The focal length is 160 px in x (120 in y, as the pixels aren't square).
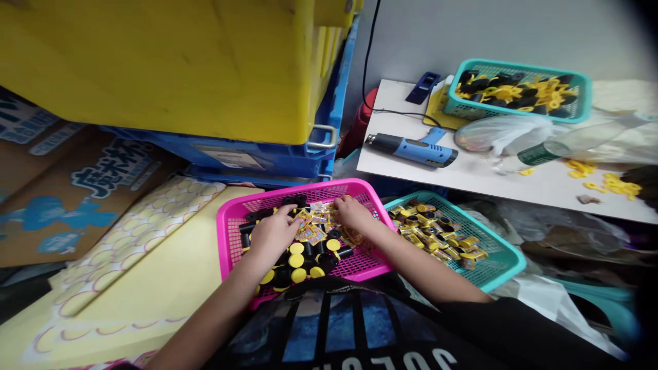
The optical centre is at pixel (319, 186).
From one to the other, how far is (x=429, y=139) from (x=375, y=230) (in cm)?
43.7

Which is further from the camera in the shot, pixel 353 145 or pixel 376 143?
pixel 353 145

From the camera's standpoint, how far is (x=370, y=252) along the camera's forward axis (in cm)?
39.4

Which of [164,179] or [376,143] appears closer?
[376,143]

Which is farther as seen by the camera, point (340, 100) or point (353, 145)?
point (353, 145)

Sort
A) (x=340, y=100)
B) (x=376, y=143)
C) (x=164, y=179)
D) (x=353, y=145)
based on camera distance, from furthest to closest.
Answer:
(x=353, y=145) > (x=164, y=179) > (x=376, y=143) > (x=340, y=100)

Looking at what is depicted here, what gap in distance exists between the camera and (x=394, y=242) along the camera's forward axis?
29.4cm

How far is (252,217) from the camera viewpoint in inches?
15.44

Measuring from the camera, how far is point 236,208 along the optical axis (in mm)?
360

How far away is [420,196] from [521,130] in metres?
0.333

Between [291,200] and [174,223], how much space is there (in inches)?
11.27

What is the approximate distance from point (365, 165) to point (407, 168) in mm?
127

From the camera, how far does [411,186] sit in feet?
1.934

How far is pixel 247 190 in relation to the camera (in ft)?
1.553

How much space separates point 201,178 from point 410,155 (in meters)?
0.618

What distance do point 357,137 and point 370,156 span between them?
10.94 inches

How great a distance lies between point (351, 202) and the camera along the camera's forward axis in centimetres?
38.9

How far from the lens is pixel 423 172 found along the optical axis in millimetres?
477

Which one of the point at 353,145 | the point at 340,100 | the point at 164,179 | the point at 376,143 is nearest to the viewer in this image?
the point at 340,100

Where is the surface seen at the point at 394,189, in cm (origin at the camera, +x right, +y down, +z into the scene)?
(30.4, 1.7, 65.0)

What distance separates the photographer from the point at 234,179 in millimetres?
476

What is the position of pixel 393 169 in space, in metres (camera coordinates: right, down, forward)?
(0.216, -0.068, 0.474)

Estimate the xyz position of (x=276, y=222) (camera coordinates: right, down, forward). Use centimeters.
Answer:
(-7.3, 8.2, 27.6)
